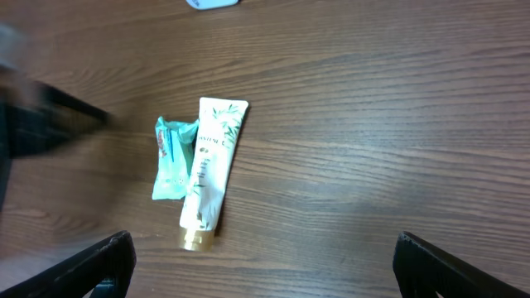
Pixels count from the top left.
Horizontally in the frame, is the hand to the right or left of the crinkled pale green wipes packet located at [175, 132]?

right

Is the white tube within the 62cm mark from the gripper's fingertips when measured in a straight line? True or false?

true

